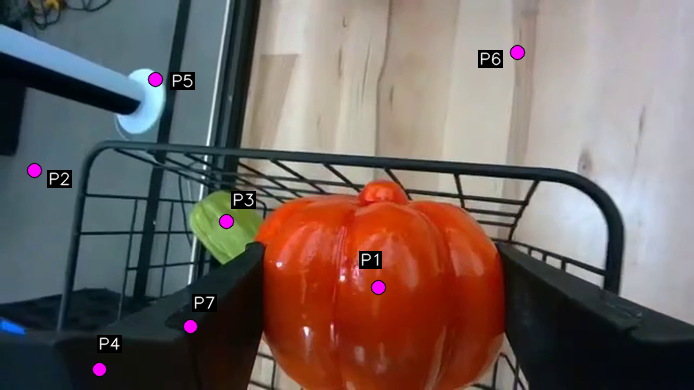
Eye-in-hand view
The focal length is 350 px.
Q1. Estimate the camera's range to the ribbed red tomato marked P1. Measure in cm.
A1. 7.8 centimetres.

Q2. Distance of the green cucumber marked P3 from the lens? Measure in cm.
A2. 26.0 centimetres.

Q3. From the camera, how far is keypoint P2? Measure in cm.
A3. 184.3 centimetres.

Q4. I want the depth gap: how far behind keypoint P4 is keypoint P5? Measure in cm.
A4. 147.4 centimetres.

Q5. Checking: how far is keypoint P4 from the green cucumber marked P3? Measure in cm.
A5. 22.8 centimetres.

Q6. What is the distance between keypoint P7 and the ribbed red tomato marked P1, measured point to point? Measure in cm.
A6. 3.8 centimetres.

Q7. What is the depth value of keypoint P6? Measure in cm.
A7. 24.6 centimetres.

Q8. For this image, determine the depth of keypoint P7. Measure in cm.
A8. 6.0 centimetres.

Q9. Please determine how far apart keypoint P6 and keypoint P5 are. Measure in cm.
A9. 164.6 centimetres.

